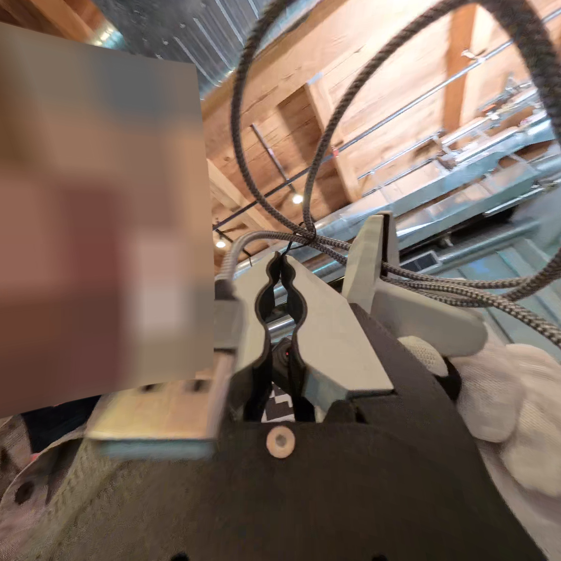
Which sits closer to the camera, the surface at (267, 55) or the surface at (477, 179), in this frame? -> the surface at (267, 55)
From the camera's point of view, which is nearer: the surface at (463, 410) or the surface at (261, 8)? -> the surface at (463, 410)
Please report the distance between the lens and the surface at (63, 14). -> 4.6 ft
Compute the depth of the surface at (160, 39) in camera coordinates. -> 3.5 ft
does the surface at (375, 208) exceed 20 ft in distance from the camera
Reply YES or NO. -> NO
